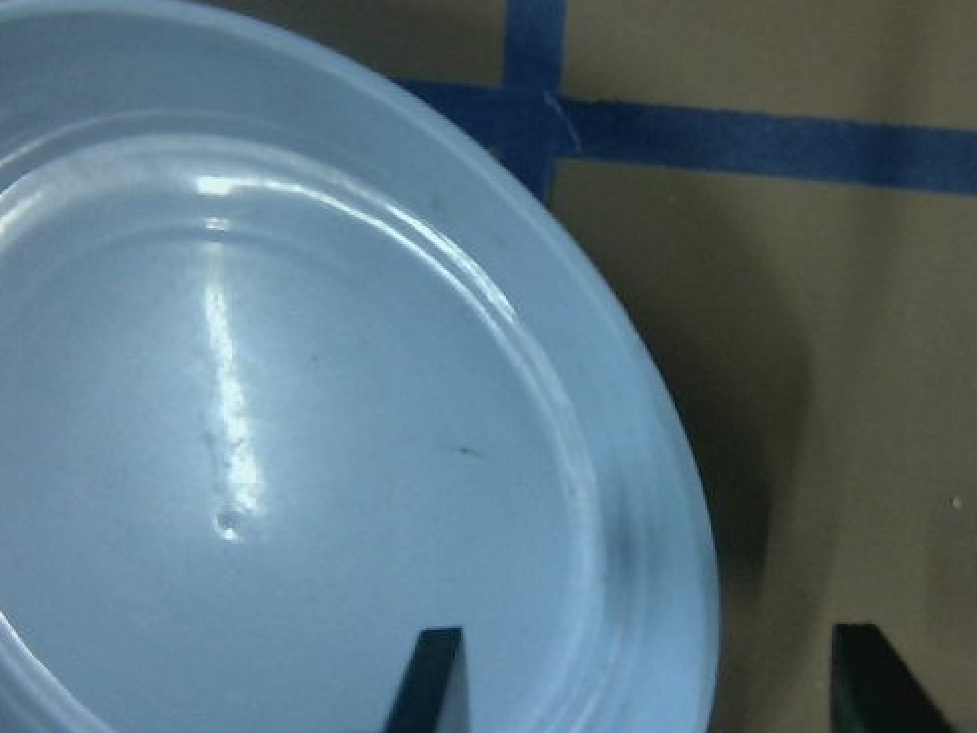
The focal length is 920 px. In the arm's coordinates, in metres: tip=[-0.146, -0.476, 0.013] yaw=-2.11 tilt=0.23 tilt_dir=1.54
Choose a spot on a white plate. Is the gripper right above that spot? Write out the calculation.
White plate: pixel (298, 400)
Where the gripper would land: (647, 664)
Error right in the picture ~ -0.067 m
Error up in the picture ~ 0.044 m
Picture right, in the arm's axes = (cos(yaw), sin(yaw)) = (cos(-2.11), sin(-2.11)) = (-0.513, -0.858)
Picture up, in the arm's axes = (-sin(yaw), cos(yaw)) = (0.858, -0.513)
Move = error right * picture right + error up * picture up = -0.067 * (-0.513, -0.858) + 0.044 * (0.858, -0.513) = (0.072, 0.035) m
New position = tip + move = (-0.146, -0.476) + (0.072, 0.035) = (-0.074, -0.441) m
Distance to move = sqrt(0.072**2 + 0.035**2) = 0.080 m
Lined up (within 0.02 m)? 0.080 >= 0.02, so no
